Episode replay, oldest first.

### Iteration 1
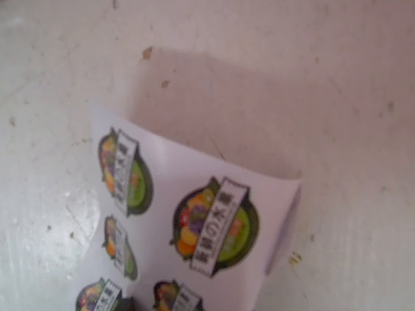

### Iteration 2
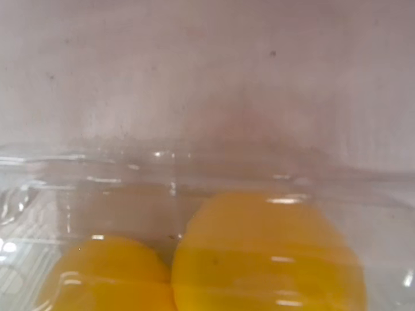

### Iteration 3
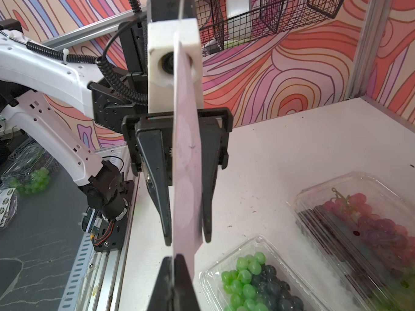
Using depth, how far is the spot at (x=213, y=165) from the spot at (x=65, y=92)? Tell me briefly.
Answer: Close to 24.7cm.
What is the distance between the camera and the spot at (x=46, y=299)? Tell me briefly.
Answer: About 39.0cm from the camera.
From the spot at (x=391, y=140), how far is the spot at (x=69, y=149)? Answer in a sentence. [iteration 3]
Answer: That's roughly 74.1cm.
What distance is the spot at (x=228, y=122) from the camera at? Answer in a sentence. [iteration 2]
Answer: The spot at (x=228, y=122) sits about 15.0cm away.
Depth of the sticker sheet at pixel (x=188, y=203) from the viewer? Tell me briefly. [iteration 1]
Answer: Around 7.6cm.
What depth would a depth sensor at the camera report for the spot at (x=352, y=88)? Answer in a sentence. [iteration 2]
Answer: It's about 15.1cm away.
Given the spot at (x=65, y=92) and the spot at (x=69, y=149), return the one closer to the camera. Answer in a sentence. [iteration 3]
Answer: It looks like the spot at (x=65, y=92) is nearer.
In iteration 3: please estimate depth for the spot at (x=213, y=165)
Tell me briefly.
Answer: Roughly 15.7cm.
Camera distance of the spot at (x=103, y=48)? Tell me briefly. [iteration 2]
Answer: About 13.6cm from the camera.
